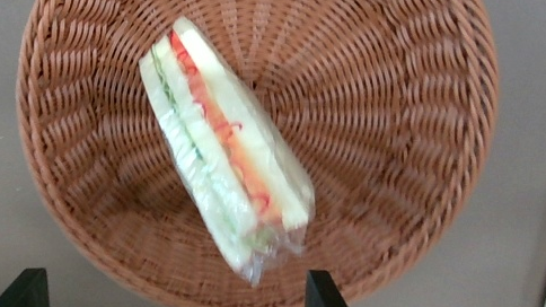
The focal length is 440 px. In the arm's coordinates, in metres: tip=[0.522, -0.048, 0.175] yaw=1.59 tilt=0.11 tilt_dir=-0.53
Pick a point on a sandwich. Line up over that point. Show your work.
Sandwich: pixel (225, 156)
Going straight down, the gripper lands at: (196, 200)
Error right in the picture ≈ 0.014 m
Error up in the picture ≈ 0.023 m
Picture right, in the arm's axes = (cos(yaw), sin(yaw)) = (cos(1.59), sin(1.59)) = (-0.019, 1.000)
Picture up, in the arm's axes = (-sin(yaw), cos(yaw)) = (-1.000, -0.019)
Move = error right * picture right + error up * picture up = 0.014 * (-0.019, 1.000) + 0.023 * (-1.000, -0.019) = (-0.023, 0.014) m
Target = tip + move = (0.522, -0.048) + (-0.023, 0.014) = (0.499, -0.034) m
Distance to move = sqrt((-0.023)^2 + 0.014^2) = 0.027 m
Lined up to begin with (within 0.02 m)? 0.027 >= 0.02, so no
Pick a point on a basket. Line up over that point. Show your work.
Basket: pixel (390, 28)
Going straight down, the gripper lands at: (196, 200)
Error right in the picture ≈ 0.124 m
Error up in the picture ≈ 0.085 m
Picture right, in the arm's axes = (cos(yaw), sin(yaw)) = (cos(1.59), sin(1.59)) = (-0.019, 1.000)
Picture up, in the arm's axes = (-sin(yaw), cos(yaw)) = (-1.000, -0.019)
Move = error right * picture right + error up * picture up = 0.124 * (-0.019, 1.000) + 0.085 * (-1.000, -0.019) = (-0.087, 0.122) m
Target = tip + move = (0.522, -0.048) + (-0.087, 0.122) = (0.435, 0.074) m
Distance to move = sqrt((-0.087)^2 + 0.122^2) = 0.150 m
Lined up to begin with (within 0.02 m)? 0.150 >= 0.02, so no
